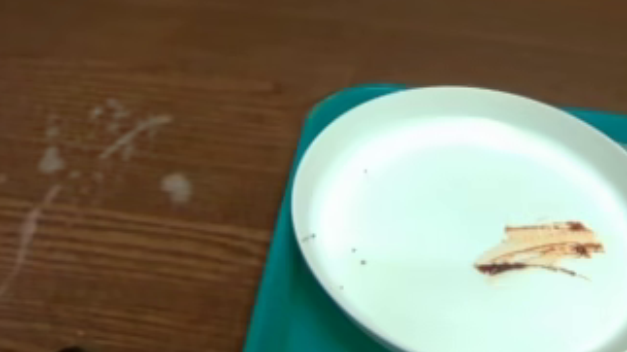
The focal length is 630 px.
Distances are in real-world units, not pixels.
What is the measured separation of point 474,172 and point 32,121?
244mm

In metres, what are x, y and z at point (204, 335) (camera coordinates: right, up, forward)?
(-0.043, -0.065, 0.269)

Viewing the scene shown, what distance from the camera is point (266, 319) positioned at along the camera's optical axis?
25.8 centimetres

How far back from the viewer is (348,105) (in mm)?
362

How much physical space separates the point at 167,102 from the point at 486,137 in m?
0.19

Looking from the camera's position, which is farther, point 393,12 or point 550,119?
point 393,12

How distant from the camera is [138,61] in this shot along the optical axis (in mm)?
415

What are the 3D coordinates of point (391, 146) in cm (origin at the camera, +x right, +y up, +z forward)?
(4.3, 1.6, 34.3)

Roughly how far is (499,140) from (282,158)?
0.12 meters

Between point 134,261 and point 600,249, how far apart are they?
8.66 inches

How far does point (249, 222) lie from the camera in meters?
0.32

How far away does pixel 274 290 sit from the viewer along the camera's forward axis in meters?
0.27

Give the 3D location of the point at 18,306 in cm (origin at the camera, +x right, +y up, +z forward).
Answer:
(-12.0, -5.3, 28.0)

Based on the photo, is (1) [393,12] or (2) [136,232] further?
(1) [393,12]

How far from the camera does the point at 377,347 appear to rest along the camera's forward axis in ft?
0.85

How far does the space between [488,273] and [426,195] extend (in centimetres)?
5.6

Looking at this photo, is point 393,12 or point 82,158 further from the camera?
point 393,12

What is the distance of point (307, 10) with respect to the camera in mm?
471

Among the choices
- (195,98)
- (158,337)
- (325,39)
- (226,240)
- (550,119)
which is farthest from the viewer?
(325,39)

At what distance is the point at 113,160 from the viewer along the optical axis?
34.6cm

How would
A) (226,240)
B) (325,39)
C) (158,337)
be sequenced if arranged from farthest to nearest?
(325,39) → (226,240) → (158,337)

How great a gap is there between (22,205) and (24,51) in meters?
0.14

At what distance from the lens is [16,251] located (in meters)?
0.30
